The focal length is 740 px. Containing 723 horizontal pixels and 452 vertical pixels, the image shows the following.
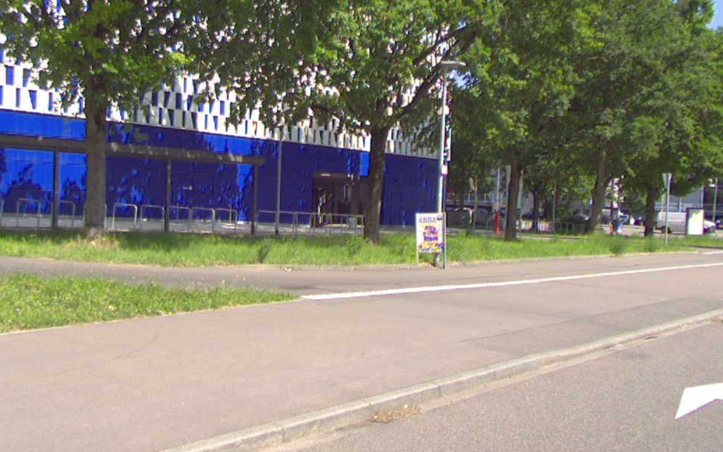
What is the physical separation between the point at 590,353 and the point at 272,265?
6647mm

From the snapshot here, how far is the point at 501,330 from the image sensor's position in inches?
374

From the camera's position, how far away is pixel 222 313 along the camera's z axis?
8.74 metres

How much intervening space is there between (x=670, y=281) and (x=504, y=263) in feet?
12.3

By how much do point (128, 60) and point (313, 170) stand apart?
2603 centimetres

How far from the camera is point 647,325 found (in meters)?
11.2

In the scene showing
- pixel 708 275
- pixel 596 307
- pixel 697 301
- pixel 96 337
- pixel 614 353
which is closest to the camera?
pixel 96 337

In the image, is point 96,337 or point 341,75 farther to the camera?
point 341,75

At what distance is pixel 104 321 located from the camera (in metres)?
7.65

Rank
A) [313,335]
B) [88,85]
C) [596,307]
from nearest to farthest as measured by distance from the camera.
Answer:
[313,335]
[596,307]
[88,85]

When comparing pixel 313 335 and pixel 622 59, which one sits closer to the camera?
pixel 313 335

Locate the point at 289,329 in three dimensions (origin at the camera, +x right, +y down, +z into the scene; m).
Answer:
(-0.81, 1.09, 8.11)

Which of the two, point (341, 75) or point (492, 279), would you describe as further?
point (341, 75)

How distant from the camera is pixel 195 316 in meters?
8.36

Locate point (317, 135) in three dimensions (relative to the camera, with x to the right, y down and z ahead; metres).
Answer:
(-2.56, -4.93, 42.18)

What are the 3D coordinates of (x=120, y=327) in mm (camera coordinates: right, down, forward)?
(-2496, 1018, 7447)

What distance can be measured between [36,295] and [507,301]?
7177 millimetres

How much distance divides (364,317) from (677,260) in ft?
63.4

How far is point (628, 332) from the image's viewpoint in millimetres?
10341

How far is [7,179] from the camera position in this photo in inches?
1042

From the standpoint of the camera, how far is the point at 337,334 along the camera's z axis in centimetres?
807

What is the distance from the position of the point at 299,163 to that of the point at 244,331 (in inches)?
1322

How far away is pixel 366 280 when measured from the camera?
1349cm
